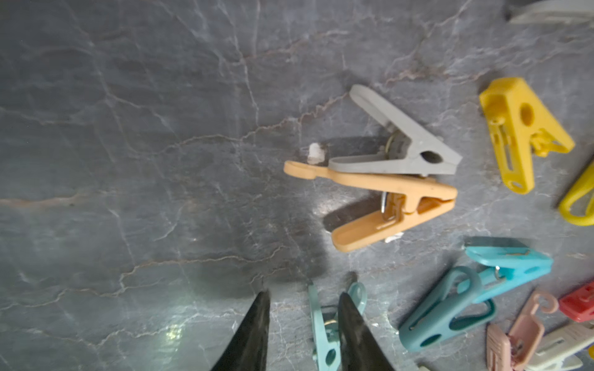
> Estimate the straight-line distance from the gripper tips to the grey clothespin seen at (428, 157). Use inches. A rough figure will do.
3 inches
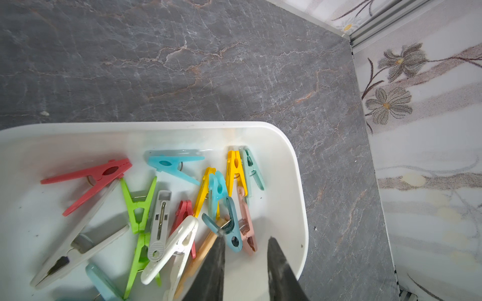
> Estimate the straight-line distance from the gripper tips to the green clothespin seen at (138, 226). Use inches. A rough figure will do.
4 inches
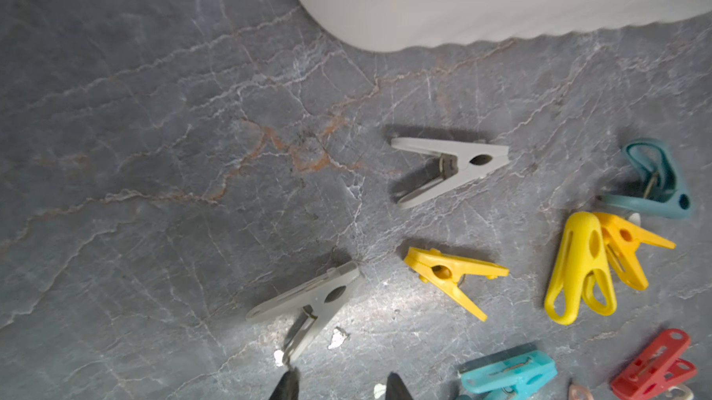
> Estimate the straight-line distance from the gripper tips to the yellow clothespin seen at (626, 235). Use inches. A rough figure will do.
7 inches
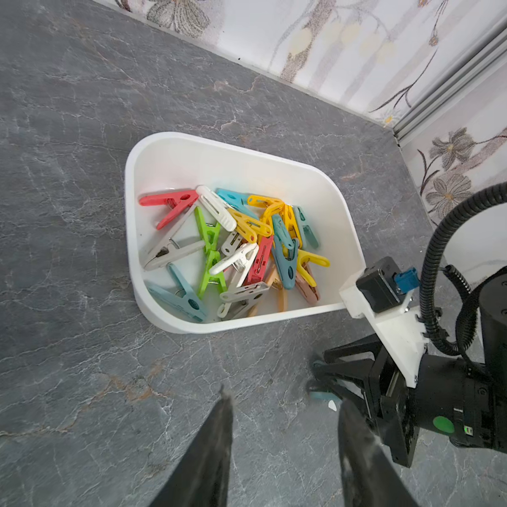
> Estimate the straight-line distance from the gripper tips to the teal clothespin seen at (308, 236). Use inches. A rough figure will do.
11 inches
